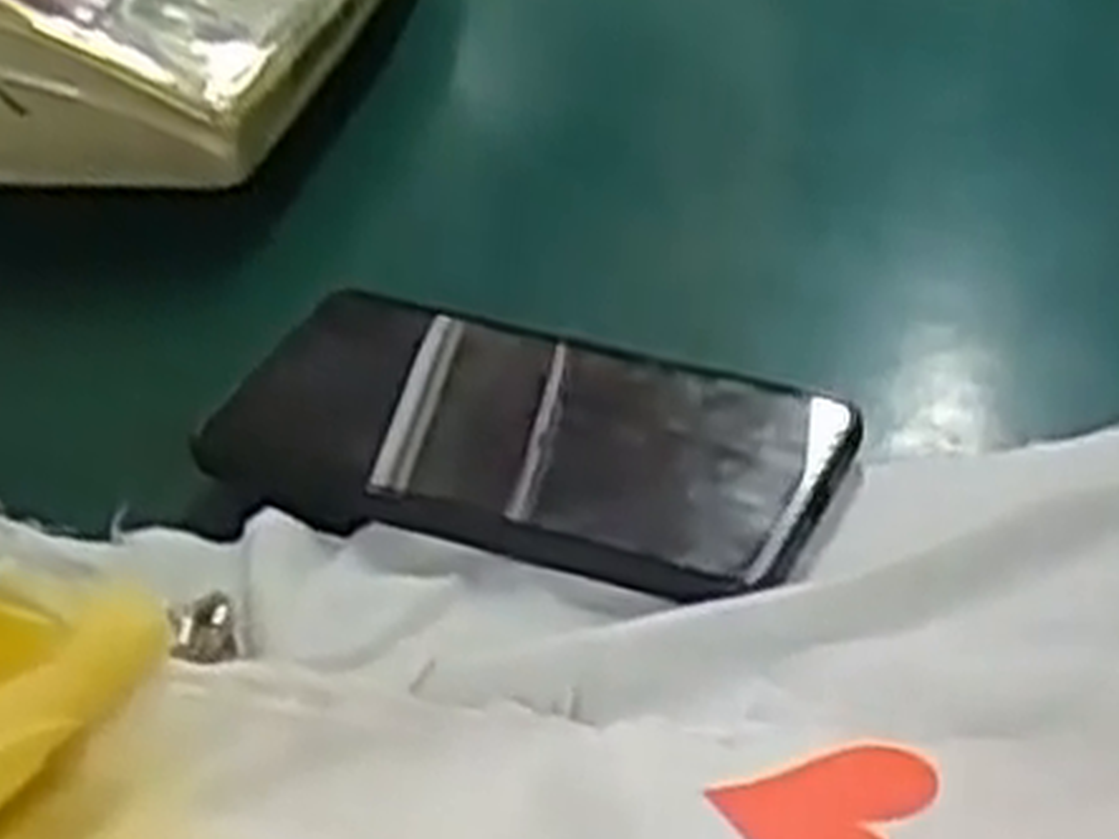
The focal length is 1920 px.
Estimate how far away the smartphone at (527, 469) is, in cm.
49.4
